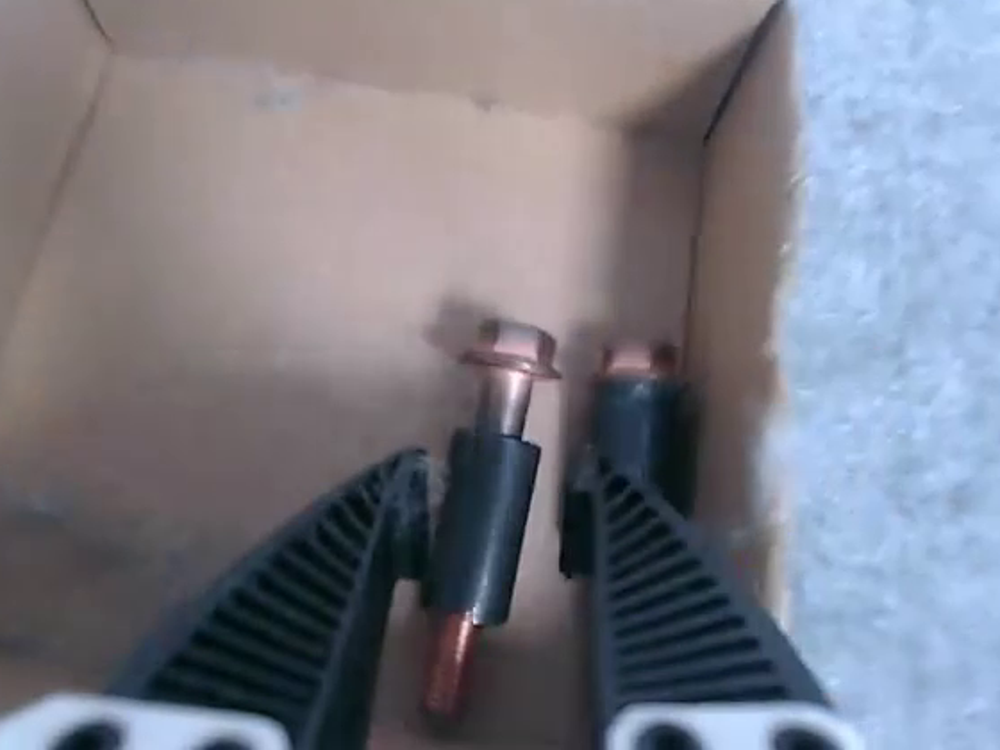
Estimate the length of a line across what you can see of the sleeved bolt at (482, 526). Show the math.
Actual size ~ 7.7 cm
Edge pixels: (450, 715), (518, 324)
Apparent size = sqrt((518 - 450)**2 + (715 - 324)**2) = 397 px
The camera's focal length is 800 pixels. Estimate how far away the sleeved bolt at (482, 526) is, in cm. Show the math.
Distance from the camera = focal length * actual size / apparent size = 800 * 7.7 / 397 = 15.5 cm
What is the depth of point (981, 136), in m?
0.206
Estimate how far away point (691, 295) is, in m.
0.183
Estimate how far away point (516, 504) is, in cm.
15.9
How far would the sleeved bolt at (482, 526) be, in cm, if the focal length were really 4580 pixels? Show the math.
Distance from the camera = focal length * actual size / apparent size = 4580 * 7.7 / 397 = 88.8 cm
